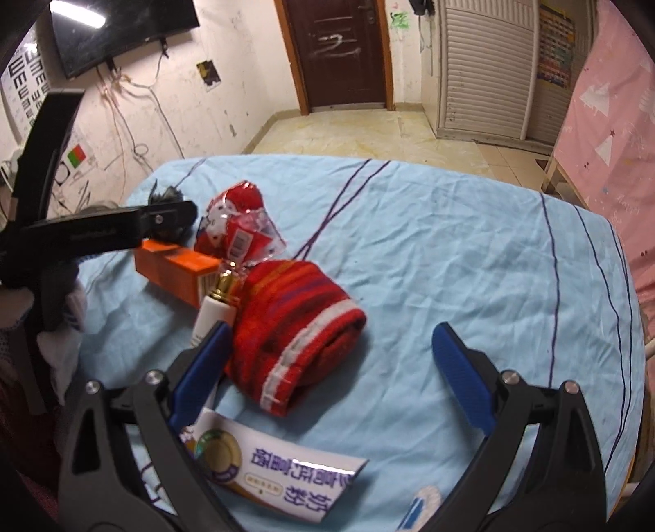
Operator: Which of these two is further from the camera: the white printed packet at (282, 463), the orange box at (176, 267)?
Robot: The orange box is further away.
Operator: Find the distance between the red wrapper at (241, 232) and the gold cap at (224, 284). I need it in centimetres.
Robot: Somewhere around 3.6 cm.
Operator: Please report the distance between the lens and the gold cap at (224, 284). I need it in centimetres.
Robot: I'd estimate 11.6 cm.
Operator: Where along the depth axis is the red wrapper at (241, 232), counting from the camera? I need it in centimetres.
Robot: About 13.9 cm.
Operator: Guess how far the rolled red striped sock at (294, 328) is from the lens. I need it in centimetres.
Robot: Close to 10.3 cm.
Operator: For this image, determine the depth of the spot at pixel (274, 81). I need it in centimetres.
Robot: Looks like 190.9 cm.
